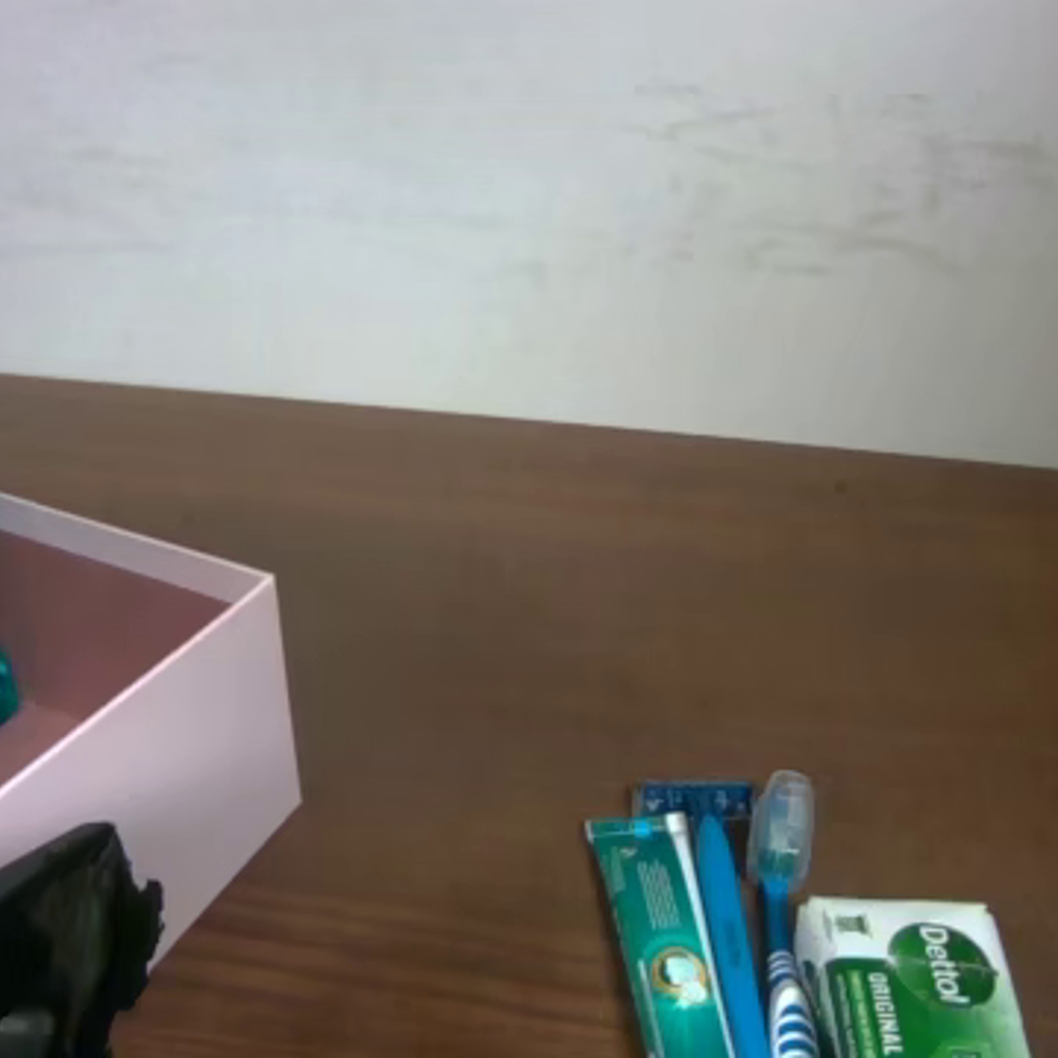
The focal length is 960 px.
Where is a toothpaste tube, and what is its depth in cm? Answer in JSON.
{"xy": [642, 847], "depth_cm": 30.5}
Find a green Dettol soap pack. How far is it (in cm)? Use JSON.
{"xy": [903, 956], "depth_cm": 25.1}
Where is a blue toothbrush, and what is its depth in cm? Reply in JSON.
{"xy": [786, 809], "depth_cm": 30.6}
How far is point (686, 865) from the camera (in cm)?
29.6
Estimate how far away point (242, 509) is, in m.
0.50
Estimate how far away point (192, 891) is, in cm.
27.4
